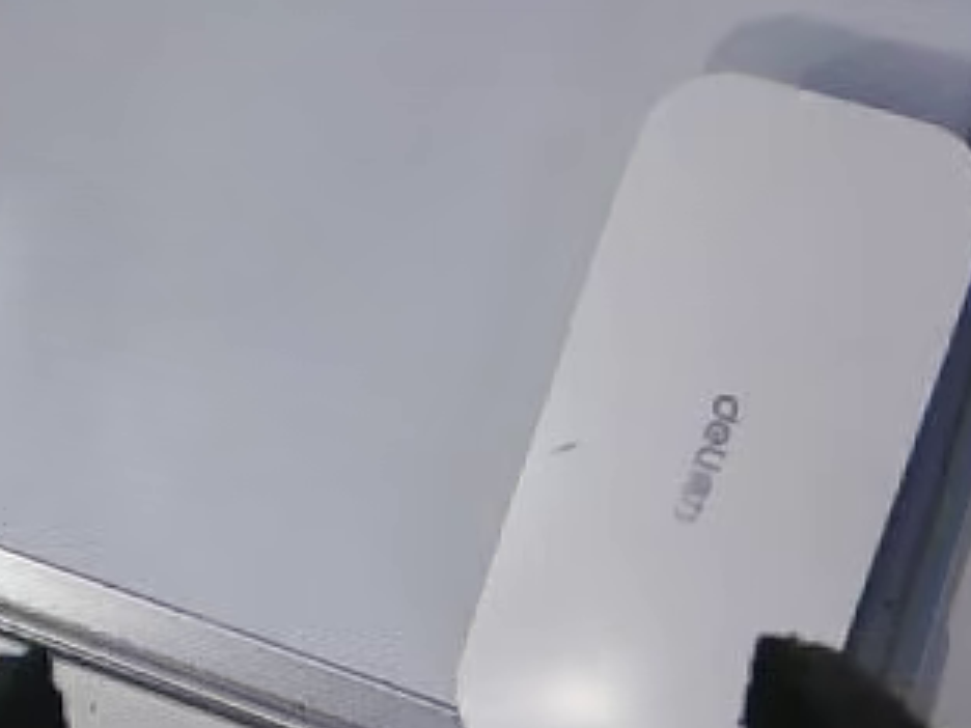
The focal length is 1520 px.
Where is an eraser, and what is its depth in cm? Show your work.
Pixel: (732, 458)
Edges: (548, 393), (888, 513)
Size in pixels = sqrt((888 - 548)^2 + (513 - 393)^2) = 361 px
True size ≈ 5.9 cm
Distance from the camera = focal length * true size / size in pixels = 1520 * 5.9 / 361 = 24.8 cm
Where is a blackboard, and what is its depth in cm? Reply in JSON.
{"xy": [275, 104], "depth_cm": 31.8}
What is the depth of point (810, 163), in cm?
25.7
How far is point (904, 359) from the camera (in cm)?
24.9
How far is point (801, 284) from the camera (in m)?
0.254
